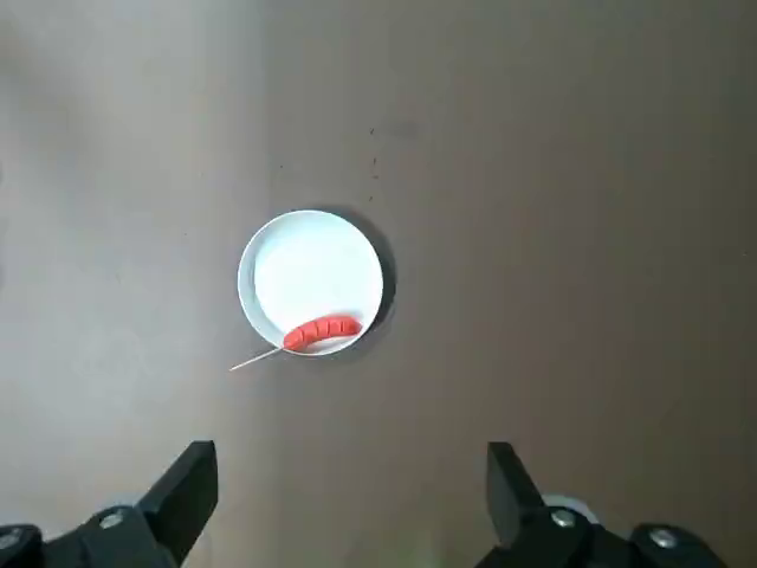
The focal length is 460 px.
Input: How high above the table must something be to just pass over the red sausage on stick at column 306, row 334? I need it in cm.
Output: 2.4 centimetres
